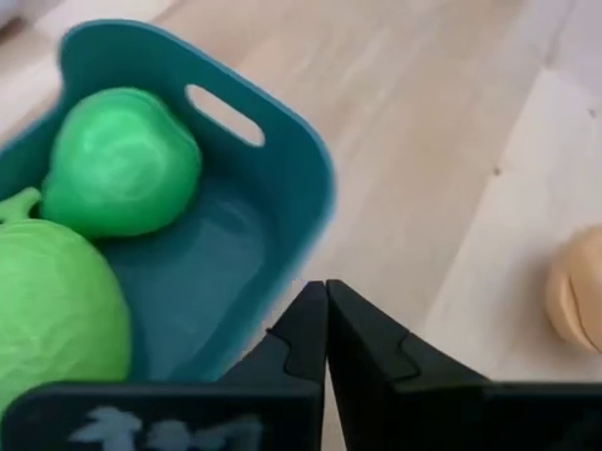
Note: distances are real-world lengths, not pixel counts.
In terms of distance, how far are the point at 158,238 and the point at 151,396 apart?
0.438 feet

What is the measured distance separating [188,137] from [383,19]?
157 millimetres

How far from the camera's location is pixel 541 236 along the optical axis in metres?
0.200

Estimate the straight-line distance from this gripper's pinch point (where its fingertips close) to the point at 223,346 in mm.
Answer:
57

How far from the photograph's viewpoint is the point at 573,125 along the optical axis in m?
0.233

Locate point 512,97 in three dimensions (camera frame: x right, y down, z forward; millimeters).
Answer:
(119, -72, 234)

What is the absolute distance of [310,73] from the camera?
0.700 feet

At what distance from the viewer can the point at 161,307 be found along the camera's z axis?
15.0 cm

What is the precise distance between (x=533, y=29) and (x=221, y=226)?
0.778 feet

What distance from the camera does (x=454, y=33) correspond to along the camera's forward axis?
0.246 m

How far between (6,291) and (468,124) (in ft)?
0.704

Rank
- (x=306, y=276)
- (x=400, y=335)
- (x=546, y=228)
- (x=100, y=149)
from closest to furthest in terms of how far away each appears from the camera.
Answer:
(x=400, y=335)
(x=100, y=149)
(x=306, y=276)
(x=546, y=228)

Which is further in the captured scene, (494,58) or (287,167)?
(494,58)

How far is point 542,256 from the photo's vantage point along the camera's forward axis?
195 mm

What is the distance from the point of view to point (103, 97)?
0.432 feet

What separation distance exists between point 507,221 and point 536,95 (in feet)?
0.291

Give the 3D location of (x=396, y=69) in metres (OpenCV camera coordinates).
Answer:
(0.052, -0.086, 0.226)

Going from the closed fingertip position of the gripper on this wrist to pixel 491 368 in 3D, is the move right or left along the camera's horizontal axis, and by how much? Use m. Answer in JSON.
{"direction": "right", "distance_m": 0.072}

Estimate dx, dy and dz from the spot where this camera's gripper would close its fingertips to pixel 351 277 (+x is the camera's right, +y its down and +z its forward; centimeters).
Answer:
(1.6, 0.3, 6.4)

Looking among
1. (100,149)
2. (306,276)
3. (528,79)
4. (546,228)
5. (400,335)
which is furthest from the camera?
(528,79)

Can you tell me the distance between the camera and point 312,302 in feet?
0.290

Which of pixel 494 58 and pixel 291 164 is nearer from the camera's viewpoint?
pixel 291 164

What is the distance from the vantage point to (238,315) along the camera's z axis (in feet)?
0.503

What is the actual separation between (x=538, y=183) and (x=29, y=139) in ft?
0.745

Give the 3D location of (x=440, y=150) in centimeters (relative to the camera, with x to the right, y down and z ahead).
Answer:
(7.0, -3.8, 20.9)

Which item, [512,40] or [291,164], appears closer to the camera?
[291,164]

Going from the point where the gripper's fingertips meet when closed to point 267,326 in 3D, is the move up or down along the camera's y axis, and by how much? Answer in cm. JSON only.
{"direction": "down", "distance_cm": 2.0}
